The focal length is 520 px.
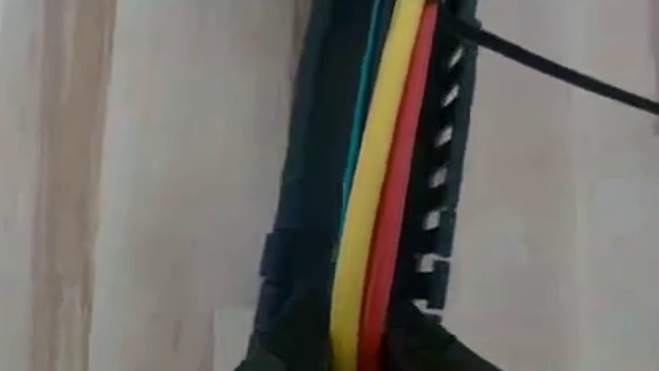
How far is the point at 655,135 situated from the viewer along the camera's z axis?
0.619 feet

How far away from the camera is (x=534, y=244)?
181 mm

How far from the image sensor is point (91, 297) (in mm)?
169

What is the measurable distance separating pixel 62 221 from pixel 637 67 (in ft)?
0.681

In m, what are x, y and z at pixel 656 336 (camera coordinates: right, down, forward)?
(0.110, 0.051, 0.179)

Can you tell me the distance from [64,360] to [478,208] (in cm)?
15.0

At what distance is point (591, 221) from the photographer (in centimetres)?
18.3

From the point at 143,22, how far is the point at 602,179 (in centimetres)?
16.9

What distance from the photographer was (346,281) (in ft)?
0.267

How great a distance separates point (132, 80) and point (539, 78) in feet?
0.467

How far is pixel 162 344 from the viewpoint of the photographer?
0.169 m

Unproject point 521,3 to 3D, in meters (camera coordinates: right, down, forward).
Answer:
(0.067, -0.064, 0.192)

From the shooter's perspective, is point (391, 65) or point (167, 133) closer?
point (391, 65)

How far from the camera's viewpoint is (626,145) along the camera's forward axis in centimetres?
18.7

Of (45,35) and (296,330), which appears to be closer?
(296,330)

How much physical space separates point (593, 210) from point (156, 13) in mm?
167

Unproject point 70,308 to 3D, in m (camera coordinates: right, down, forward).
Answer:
(-0.088, 0.042, 0.168)

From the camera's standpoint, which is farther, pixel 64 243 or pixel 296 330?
pixel 64 243

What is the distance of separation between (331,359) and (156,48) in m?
0.145

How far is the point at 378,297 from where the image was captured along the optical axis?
0.268 ft

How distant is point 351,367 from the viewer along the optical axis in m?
0.079
